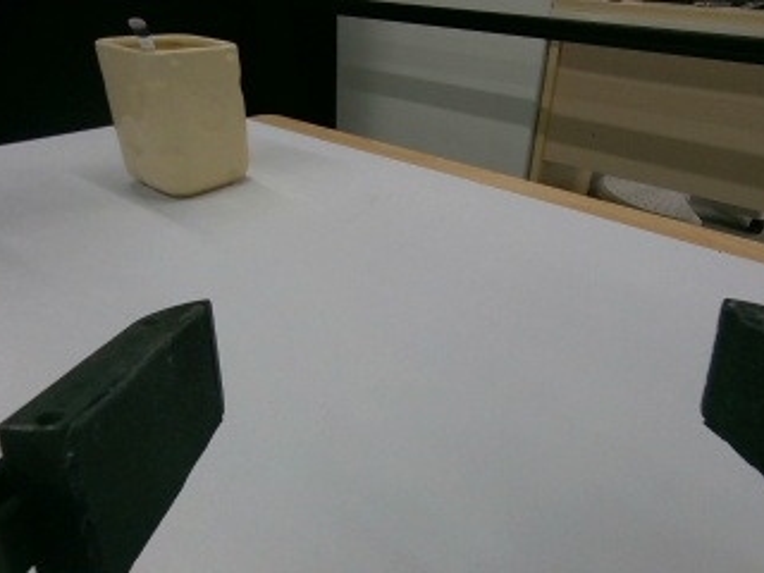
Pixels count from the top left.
gripper aperture needed for the cup @ [173, 91]?
approximately 0.099m
Give me the range from the camera to the cup @ [173, 91].
approximately 0.371m
